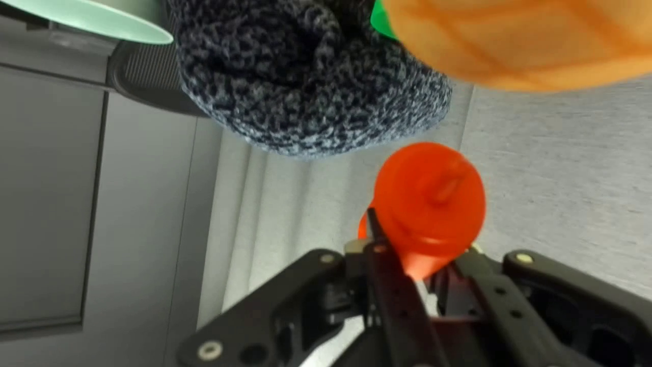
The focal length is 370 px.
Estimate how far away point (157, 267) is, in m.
2.02
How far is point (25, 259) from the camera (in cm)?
171.2
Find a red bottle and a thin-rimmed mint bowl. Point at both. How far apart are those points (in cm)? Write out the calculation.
Red bottle: at (427, 195), depth ~ 11.8 cm
Thin-rimmed mint bowl: at (101, 20), depth ~ 44.0 cm
Difference in the image plane ~ 35.7 cm
Depth difference = 44.0 - 11.8 = 32.2 cm
Distance = sqrt(difference in the image plane**2 + depth difference**2) = sqrt(35.7**2 + 32.2**2) = 48.1 cm
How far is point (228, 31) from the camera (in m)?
0.31
